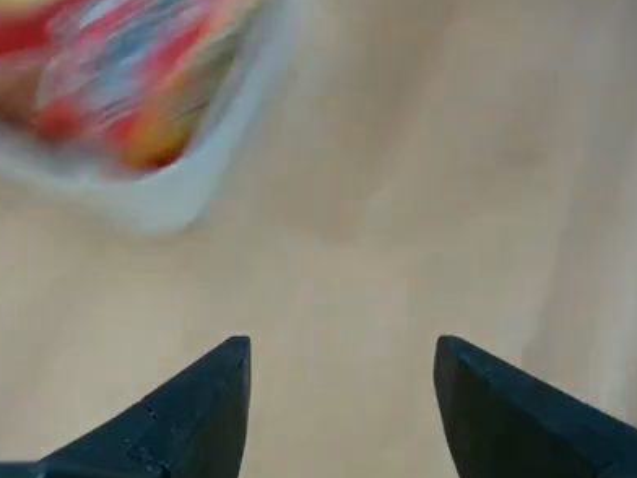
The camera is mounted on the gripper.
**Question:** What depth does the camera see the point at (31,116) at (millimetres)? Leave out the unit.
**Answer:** 202

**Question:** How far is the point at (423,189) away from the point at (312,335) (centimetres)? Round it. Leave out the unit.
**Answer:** 9

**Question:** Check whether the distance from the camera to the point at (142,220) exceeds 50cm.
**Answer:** no

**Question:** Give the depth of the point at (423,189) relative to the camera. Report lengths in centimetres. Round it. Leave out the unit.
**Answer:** 26

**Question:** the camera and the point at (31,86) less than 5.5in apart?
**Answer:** no

